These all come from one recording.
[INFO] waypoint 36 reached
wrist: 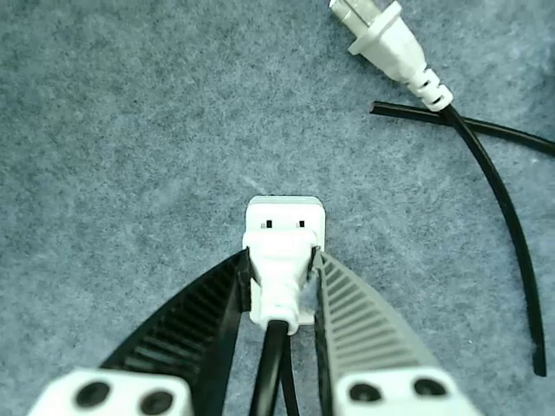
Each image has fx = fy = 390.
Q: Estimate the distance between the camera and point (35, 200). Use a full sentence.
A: The camera depth at point (35, 200) is 165mm.
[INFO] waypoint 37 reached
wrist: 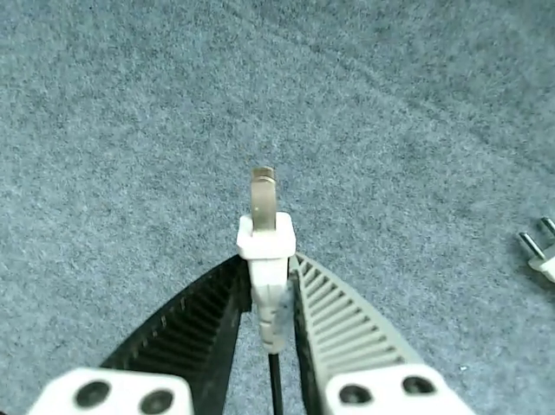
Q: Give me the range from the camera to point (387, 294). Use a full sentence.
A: The camera is separated from point (387, 294) by 210mm.
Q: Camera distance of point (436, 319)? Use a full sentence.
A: Point (436, 319) lies at roughly 209mm from the camera.
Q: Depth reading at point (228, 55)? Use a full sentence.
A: From the lens, point (228, 55) is about 199mm away.
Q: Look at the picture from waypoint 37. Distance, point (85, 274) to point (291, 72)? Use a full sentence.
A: As the crow flies, point (85, 274) to point (291, 72) is 166mm.
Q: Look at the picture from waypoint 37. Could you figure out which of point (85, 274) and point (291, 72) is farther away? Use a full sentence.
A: Between point (85, 274) and point (291, 72), the more distant from the lens is point (85, 274).
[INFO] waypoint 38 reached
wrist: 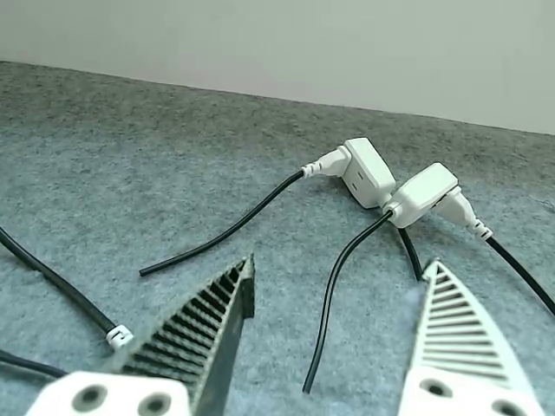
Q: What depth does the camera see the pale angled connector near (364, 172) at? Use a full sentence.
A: Judging by eye, the pale angled connector near (364, 172) is 274mm from the camera.
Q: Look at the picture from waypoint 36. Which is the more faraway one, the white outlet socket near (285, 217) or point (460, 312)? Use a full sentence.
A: Comparing how far the white outlet socket near (285, 217) and point (460, 312) are from the camera, the farther is point (460, 312).
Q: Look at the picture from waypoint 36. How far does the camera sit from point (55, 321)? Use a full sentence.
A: Point (55, 321) sits 179mm from the camera.
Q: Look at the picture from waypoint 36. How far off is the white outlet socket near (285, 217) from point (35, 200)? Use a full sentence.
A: The distance of point (35, 200) from the white outlet socket near (285, 217) is about 106mm.
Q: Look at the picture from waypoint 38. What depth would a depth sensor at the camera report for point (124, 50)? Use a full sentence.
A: Point (124, 50) lies at roughly 371mm from the camera.
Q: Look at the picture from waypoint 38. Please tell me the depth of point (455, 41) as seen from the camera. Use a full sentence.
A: From where the picture was taken, point (455, 41) is about 362mm away.
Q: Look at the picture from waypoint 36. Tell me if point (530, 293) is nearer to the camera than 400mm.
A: Yes
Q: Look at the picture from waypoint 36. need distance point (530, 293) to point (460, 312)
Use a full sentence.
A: Point (530, 293) and point (460, 312) are 29mm apart.
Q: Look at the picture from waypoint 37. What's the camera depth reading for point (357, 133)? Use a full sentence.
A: The range from the camera to point (357, 133) is 198mm.
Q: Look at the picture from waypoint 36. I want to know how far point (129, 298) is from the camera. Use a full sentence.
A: The camera is separated from point (129, 298) by 174mm.
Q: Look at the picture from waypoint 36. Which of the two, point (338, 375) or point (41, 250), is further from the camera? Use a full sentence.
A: Of point (338, 375) and point (41, 250), the more distant from the viewpoint is point (41, 250).
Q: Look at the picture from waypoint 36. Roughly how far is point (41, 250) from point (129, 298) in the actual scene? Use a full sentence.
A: As the crow flies, point (41, 250) to point (129, 298) is 43mm.
